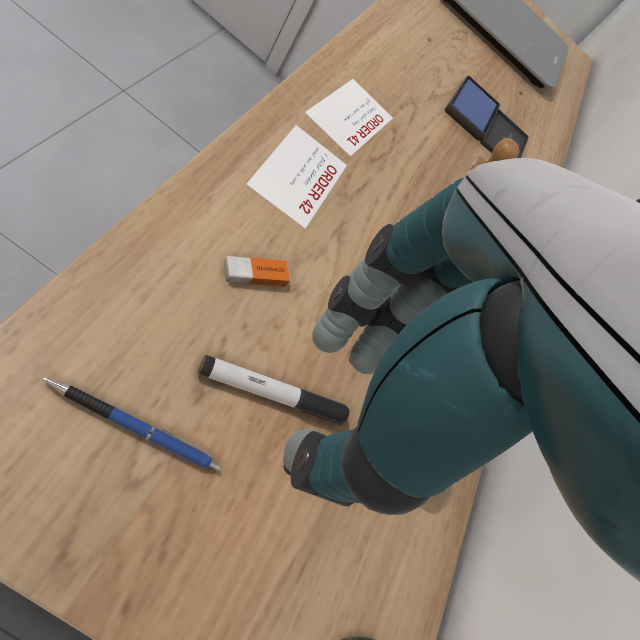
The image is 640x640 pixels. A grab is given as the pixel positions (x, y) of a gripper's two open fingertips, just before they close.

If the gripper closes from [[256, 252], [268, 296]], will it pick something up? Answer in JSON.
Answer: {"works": true}

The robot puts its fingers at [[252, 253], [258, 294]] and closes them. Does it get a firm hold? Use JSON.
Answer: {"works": true}

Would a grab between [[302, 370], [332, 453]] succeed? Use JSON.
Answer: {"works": true}

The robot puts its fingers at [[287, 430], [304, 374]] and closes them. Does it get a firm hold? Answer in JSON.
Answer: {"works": true}

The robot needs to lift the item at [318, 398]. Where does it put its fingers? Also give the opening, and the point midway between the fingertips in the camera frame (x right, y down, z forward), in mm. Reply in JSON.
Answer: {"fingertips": [[269, 414], [278, 373]], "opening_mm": 38, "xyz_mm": [-39, 63, 445]}

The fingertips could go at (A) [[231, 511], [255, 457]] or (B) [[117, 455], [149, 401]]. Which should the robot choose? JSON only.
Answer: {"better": "B", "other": "misses"}

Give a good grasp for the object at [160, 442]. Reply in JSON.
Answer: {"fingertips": [[122, 447], [144, 408]]}

